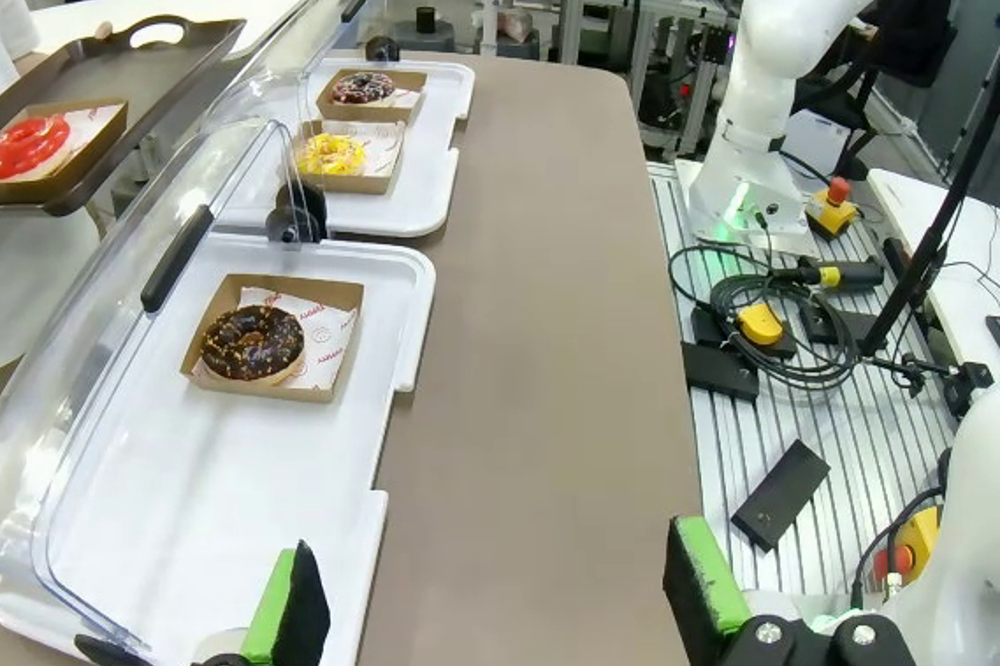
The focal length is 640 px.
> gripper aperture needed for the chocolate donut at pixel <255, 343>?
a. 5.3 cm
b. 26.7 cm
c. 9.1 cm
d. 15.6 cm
c. 9.1 cm
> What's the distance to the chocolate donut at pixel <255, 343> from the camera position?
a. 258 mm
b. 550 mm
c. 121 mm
b. 550 mm
